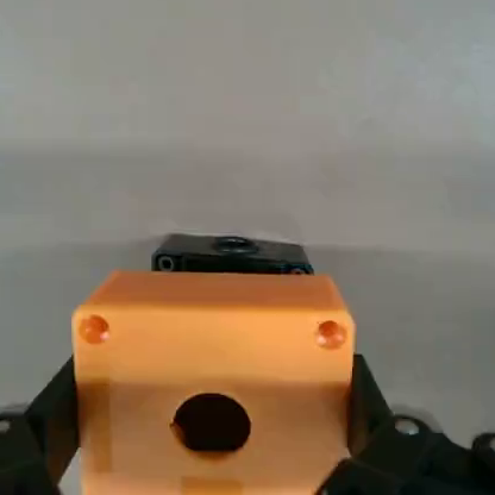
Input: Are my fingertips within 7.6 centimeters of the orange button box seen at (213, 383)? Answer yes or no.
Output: yes
